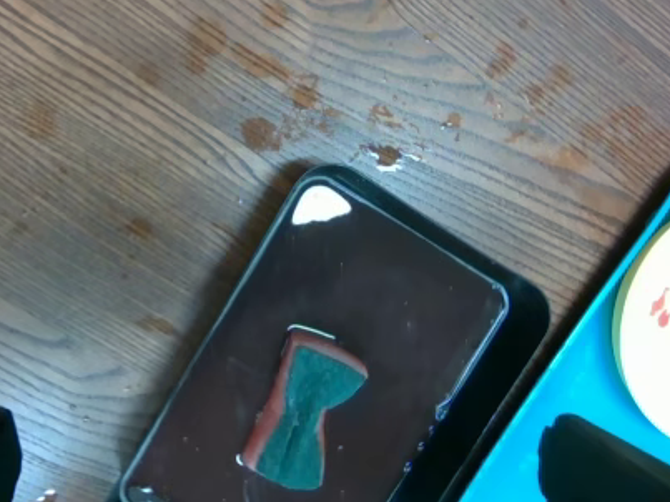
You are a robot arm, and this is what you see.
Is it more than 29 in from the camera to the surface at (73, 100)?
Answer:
no
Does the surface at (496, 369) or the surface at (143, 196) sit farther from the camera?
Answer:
That would be the surface at (496, 369).
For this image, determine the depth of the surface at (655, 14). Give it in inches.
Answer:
Close to 15.2 in.
